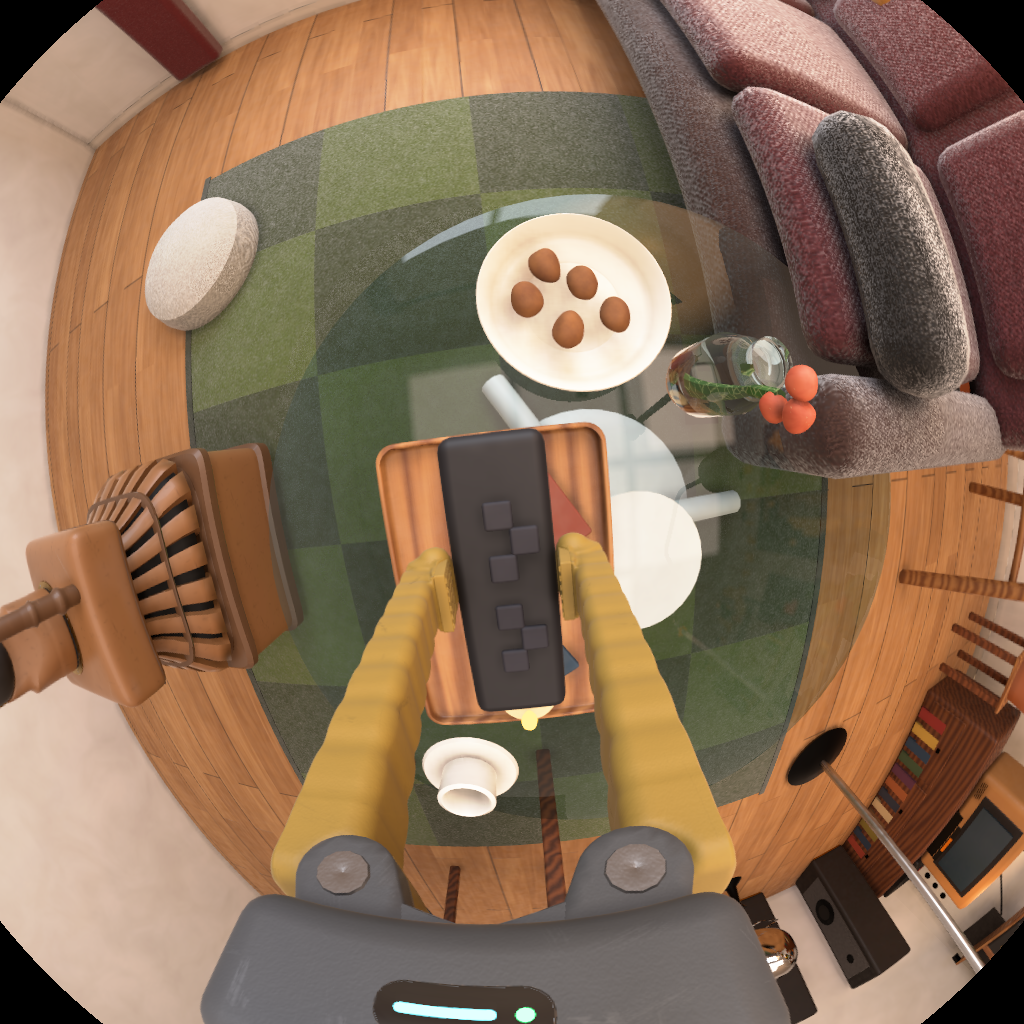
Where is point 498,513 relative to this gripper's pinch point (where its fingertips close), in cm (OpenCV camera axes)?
(-0.4, -3.7, -2.1)

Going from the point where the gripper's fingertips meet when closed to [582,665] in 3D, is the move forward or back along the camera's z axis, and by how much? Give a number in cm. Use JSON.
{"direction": "forward", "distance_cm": 40.9}

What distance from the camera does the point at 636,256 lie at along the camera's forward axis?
0.487m

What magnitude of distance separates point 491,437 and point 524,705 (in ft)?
0.558

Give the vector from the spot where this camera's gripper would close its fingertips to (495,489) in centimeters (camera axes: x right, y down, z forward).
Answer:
(-0.5, -5.0, -1.9)

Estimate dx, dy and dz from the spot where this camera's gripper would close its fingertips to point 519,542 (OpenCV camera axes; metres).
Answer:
(0.008, -0.021, -0.018)

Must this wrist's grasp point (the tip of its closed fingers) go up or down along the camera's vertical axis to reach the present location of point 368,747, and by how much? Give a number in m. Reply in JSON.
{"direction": "down", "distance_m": 0.018}

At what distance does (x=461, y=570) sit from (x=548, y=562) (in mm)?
49

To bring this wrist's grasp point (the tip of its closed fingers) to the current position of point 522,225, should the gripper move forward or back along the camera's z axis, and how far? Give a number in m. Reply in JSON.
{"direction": "forward", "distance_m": 0.234}

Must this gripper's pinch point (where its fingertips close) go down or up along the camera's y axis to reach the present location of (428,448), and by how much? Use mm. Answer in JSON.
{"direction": "up", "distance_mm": 132}

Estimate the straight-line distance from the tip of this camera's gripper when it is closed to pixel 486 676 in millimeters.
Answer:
66

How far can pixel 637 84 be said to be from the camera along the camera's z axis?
2.593 ft

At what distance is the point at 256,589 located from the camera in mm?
884

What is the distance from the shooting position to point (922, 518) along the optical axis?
1097mm

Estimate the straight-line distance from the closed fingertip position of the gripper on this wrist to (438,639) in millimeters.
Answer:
451

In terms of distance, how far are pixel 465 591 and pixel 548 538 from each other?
5.6 cm

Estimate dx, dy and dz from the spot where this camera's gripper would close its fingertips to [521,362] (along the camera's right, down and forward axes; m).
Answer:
(0.017, -0.245, 0.292)

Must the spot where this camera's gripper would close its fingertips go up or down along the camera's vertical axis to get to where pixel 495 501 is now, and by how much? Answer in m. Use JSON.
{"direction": "up", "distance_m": 0.043}

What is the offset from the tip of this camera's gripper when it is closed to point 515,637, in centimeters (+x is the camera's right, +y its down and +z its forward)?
(0.6, 3.7, -0.3)

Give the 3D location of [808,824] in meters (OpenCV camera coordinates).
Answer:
(1.940, 2.045, 1.470)
